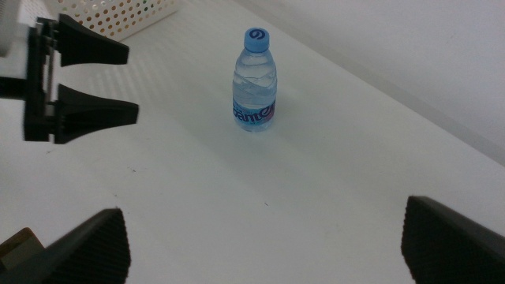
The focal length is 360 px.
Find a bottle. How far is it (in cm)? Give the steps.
Location: (255, 76)
Endpoints: (233, 79), (276, 79)
Size in the image = 276 - 233 = 43 px
Physical size ≈ 6.0 cm
Depth = focal length · physical size / size in the image = 360 · 6.0 / 43 = 50.2 cm
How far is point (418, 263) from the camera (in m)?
0.109
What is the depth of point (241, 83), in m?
0.499
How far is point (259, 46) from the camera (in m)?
0.448
